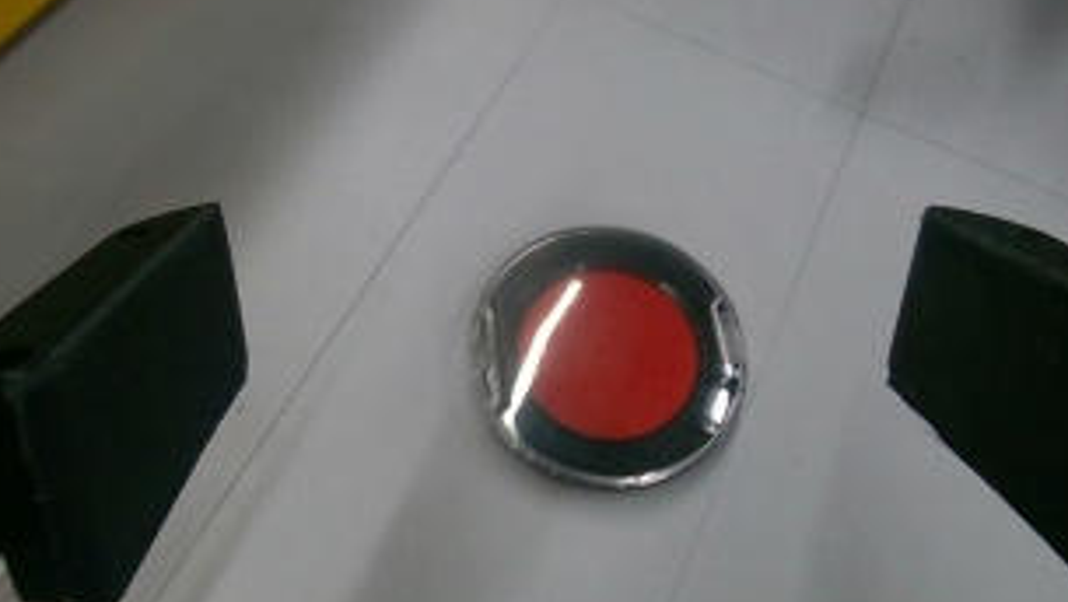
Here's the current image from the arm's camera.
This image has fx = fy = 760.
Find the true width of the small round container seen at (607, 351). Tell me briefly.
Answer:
The breadth of the small round container seen at (607, 351) is about 6.1 cm.
